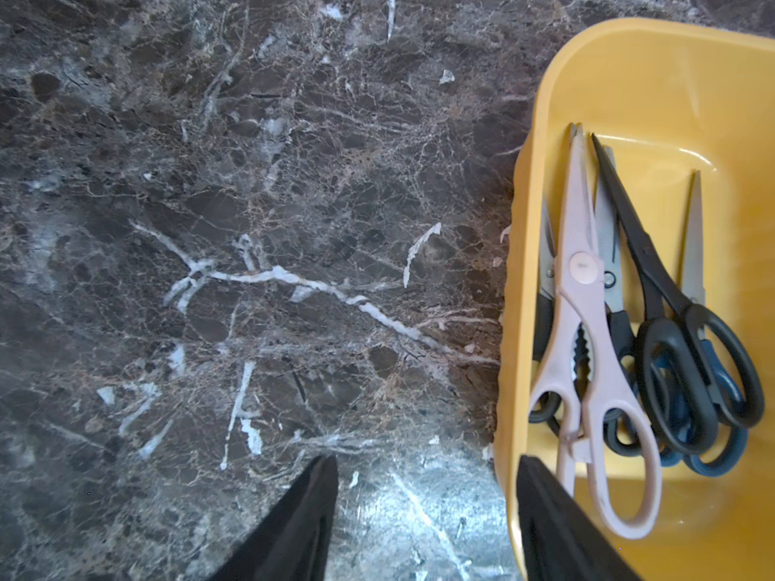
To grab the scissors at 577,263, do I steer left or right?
right
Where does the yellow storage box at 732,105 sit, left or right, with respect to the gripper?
right
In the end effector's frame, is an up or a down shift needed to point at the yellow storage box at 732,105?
up
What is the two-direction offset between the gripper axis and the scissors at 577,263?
right: 8.0 cm, up: 2.1 cm
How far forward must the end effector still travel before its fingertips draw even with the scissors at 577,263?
roughly 9.8 cm
